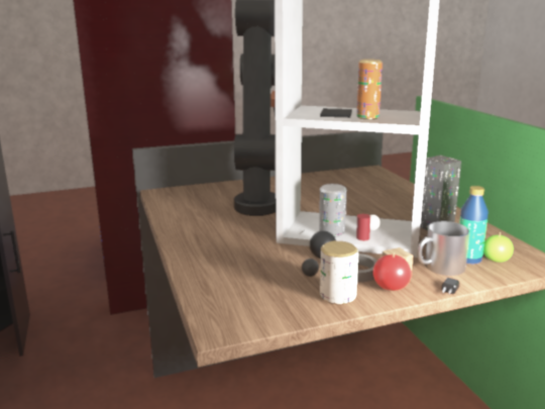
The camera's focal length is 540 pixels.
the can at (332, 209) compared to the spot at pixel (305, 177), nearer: can at (332, 209)
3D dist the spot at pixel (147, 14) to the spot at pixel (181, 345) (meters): 1.2
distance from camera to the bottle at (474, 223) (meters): 1.2
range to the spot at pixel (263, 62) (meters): 1.5
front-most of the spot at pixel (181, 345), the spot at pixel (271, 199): spot at pixel (271, 199)
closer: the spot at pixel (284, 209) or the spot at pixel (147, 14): spot at pixel (284, 209)
